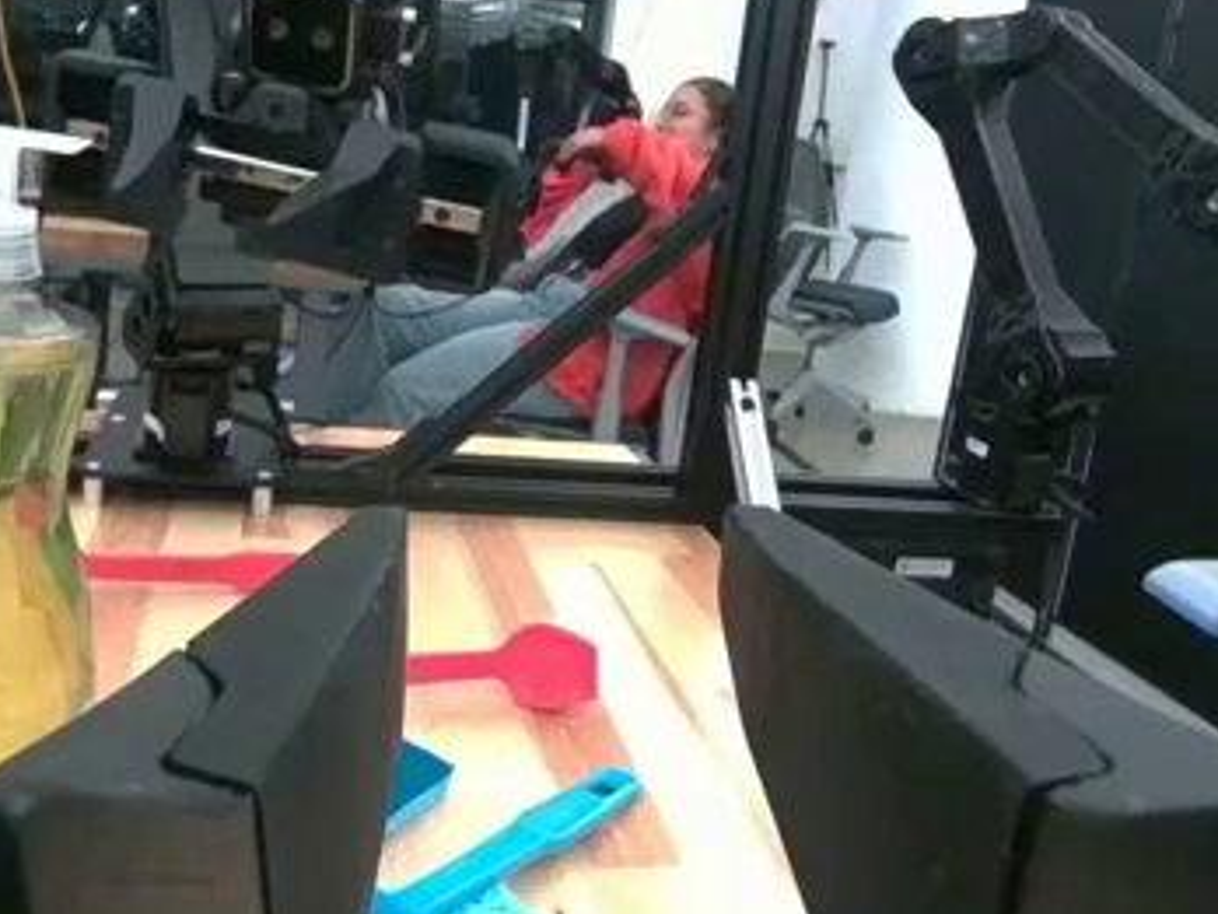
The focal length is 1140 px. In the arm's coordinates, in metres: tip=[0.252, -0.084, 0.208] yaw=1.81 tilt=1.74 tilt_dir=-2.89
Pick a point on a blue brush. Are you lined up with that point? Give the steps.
Blue brush: pixel (411, 912)
Spot straight below the gripper: below the picture
Error right in the picture ≈ -0.013 m
Error up in the picture ≈ 0.207 m
Picture right, in the arm's axes = (cos(yaw), sin(yaw)) = (cos(1.81), sin(1.81)) = (-0.237, 0.972)
Picture up, in the arm's axes = (-sin(yaw), cos(yaw)) = (-0.972, -0.237)
Move = error right × picture right + error up × picture up = -0.013 × (-0.237, 0.972) + 0.207 × (-0.972, -0.237) = (-0.198, -0.062) m
Target = tip + move = (0.252, -0.084) + (-0.198, -0.062) = (0.054, -0.146) m
Distance to move = √((-0.198)² + (-0.062)²) = 0.207 m
Lined up (within 0.02 m)? 0.207 ≥ 0.02, so no
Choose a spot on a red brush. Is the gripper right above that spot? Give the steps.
Red brush: pixel (544, 660)
Spot straight below the gripper: below the picture
Error right in the picture ≈ 0.038 m
Error up in the picture ≈ 0.388 m
Picture right, in the arm's axes = (cos(yaw), sin(yaw)) = (cos(1.81), sin(1.81)) = (-0.237, 0.972)
Picture up, in the arm's axes = (-sin(yaw), cos(yaw)) = (-0.972, -0.237)
Move = error right × picture right + error up × picture up = 0.038 × (-0.237, 0.972) + 0.388 × (-0.972, -0.237) = (-0.386, -0.055) m
Target = tip + move = (0.252, -0.084) + (-0.386, -0.055) = (-0.134, -0.139) m
Distance to move = √((-0.386)² + (-0.055)²) = 0.390 m
Lined up (within 0.02 m)? 0.390 ≥ 0.02, so no
